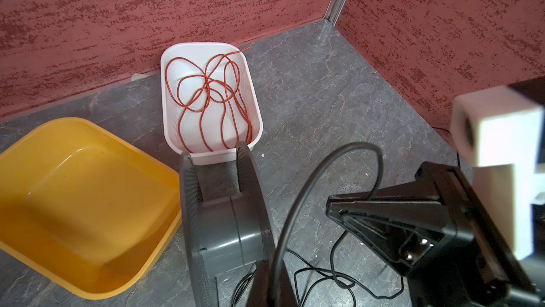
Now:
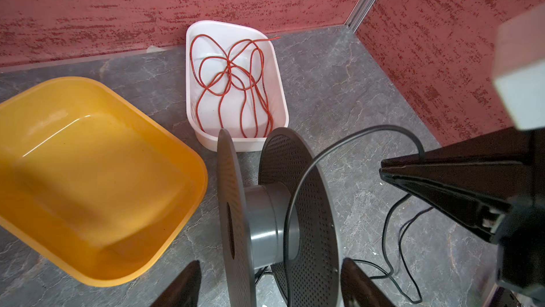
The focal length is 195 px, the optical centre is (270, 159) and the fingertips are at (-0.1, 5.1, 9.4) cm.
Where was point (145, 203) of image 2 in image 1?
[137, 220]
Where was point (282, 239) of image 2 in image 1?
[246, 244]
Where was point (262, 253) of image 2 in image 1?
[228, 258]
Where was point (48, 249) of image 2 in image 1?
[53, 272]
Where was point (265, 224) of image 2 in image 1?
[226, 233]
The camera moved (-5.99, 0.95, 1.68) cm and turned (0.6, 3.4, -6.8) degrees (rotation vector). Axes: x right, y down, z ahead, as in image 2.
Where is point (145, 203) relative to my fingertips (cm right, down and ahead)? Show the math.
Same point in image 1: (137, 220)
Lens distortion: small
Corrected for the turn = (137, 220) rotated by (-0.6, -3.4, 6.8) degrees = (112, 207)
Parallax in x = 112 − 145 = -33 px
Pixels from centre = 112 − 270 = -158 px
Depth = (focal length × move right − pixels from centre × move ahead) / parallax = (195 × (-5.99) − (-158) × 1.68) / (-33) = (-1168.05 − (-265.44)) / (-33) = -902.61 / (-33) = 27.4 cm
Right of the camera ≈ -17.7 cm
Down from the camera ≈ 5.8 cm
Offset = (right, down, depth) − fingertips = (-17.7, 5.8, 27.4) − (-0.1, 5.1, 9.4) = (-17.6, 0.7, 18.0) cm
Between the fingers? no
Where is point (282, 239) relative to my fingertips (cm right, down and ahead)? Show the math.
Same point in image 1: (246, 244)
Lens distortion: small
Corrected for the turn = (246, 244) rotated by (-0.6, -3.4, 6.8) degrees = (224, 243)
Parallax in x = 224 − 282 = -58 px
Pixels from centre = 224 − 270 = -46 px
Depth = (focal length × move right − pixels from centre × move ahead) / parallax = (195 × (-5.99) − (-46) × 1.68) / (-58) = (-1168.05 − (-77.28)) / (-58) = -1090.77 / (-58) = 18.8 cm
Right of the camera ≈ 1.1 cm
Down from the camera ≈ 7.2 cm
Offset = (right, down, depth) − fingertips = (1.1, 7.2, 18.8) − (-0.1, 5.1, 9.4) = (1.2, 2.1, 9.4) cm
Between the fingers? no
